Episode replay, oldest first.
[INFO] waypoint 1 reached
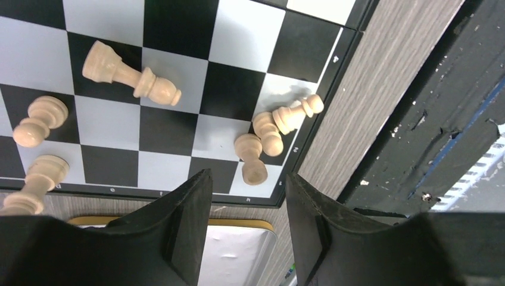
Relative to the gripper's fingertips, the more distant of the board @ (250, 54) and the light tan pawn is the light tan pawn.
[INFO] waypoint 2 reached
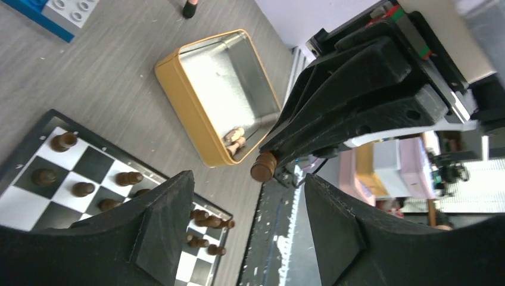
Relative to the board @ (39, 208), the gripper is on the right.
